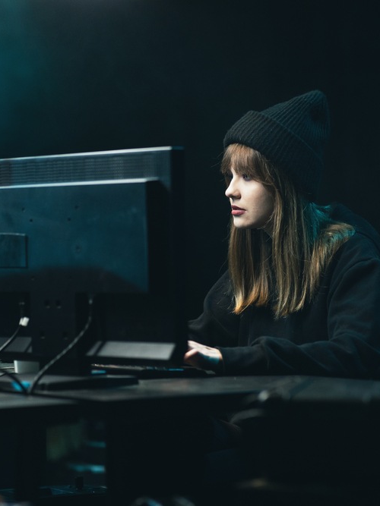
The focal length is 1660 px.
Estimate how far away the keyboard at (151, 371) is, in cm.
311.1
